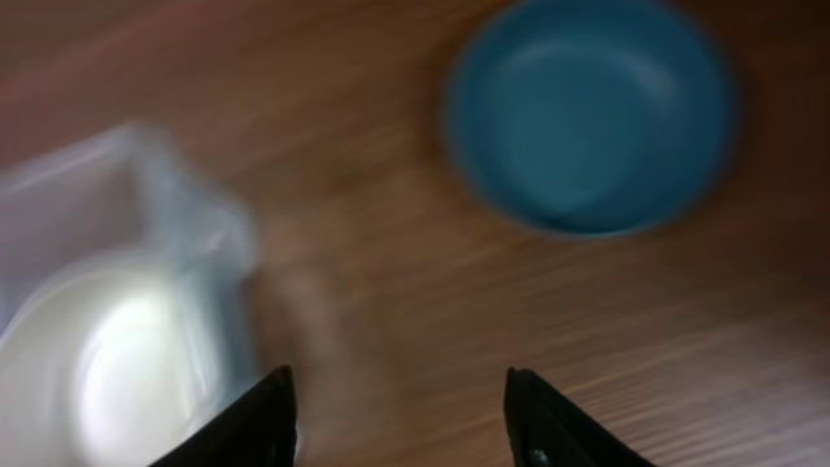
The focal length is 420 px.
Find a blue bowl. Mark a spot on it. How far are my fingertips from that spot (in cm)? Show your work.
Where the fingertips would meet: pixel (410, 386), depth ~ 9.5 cm
Blue bowl: pixel (592, 110), depth ~ 35.9 cm
Forward = object depth - fingertip depth = 35.9 - 9.5 = 26.4 cm
Right of the fingertips ~ 15.5 cm
Down from the fingertips ~ -13.8 cm
Distance = sqrt(forward**2 + right**2 + down**2) = sqrt(26.4**2 + 15.5**2 + (-13.8)**2) = 33.6 cm
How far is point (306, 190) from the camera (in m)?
0.390
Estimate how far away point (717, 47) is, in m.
0.351
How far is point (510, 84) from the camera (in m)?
0.372
